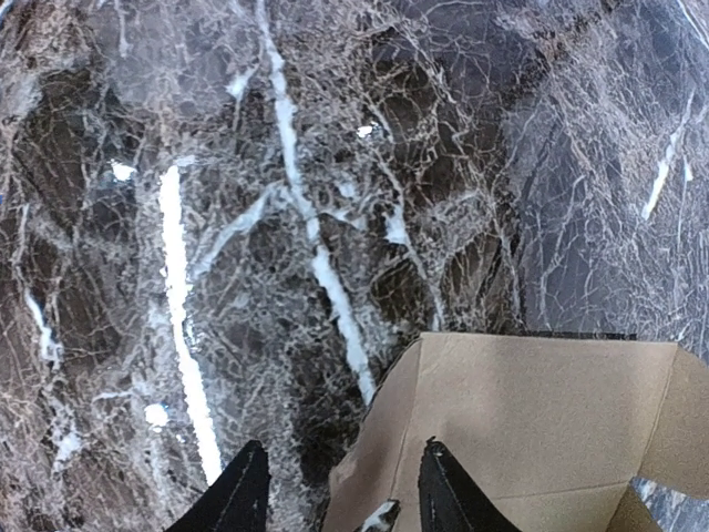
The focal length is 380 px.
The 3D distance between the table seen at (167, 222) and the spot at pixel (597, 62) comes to 175 millimeters.
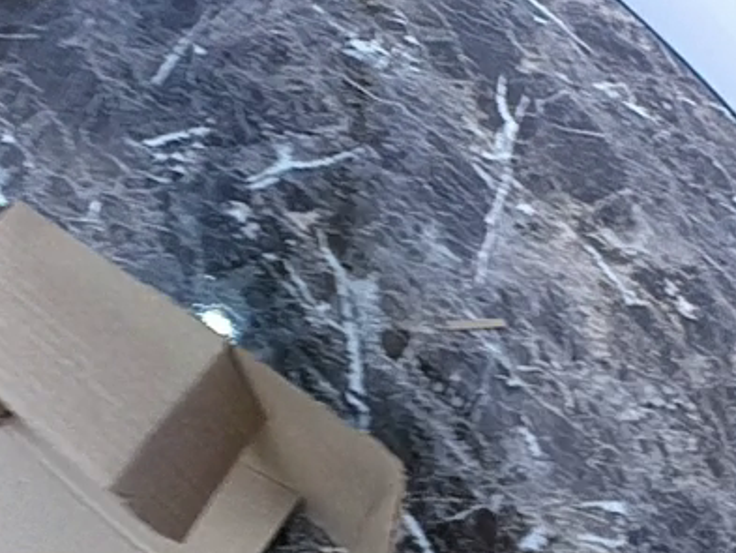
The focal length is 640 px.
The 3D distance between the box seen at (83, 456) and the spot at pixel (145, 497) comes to 23 millimeters.
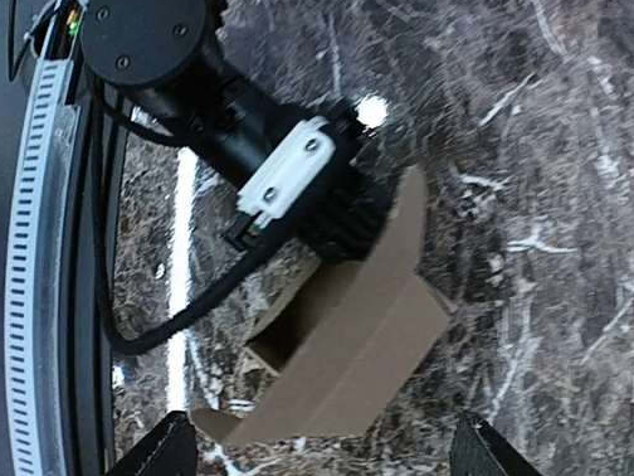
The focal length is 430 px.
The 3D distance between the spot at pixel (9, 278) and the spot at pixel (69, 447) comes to 172 millimeters.
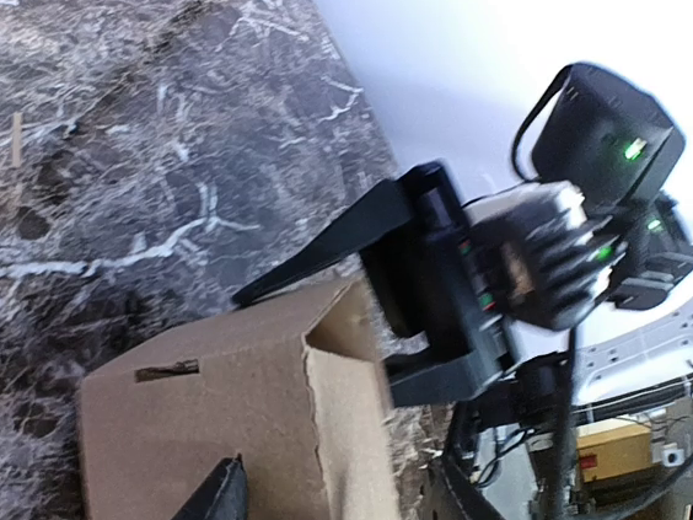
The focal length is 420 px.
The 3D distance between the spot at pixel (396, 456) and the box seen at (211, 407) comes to 290 millimeters.
